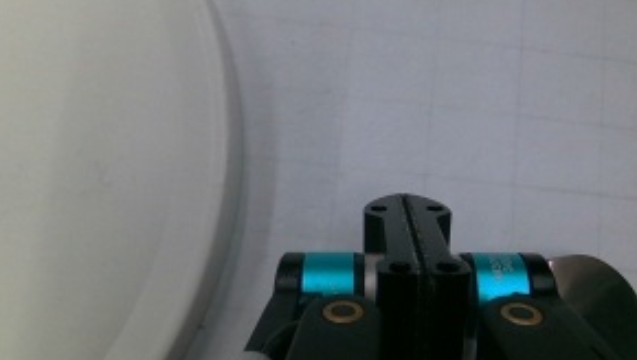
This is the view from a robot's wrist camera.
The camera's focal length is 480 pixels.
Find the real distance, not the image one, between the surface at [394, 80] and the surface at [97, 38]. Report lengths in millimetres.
Approximately 76 mm.
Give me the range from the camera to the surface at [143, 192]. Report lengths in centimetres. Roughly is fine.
Looks like 12 cm.
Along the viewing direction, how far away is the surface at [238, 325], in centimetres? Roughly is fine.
Maybe 12 cm.
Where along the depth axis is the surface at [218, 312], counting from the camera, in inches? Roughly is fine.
Roughly 5 in.
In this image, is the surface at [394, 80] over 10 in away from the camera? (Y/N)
N
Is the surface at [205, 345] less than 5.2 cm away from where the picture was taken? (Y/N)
N
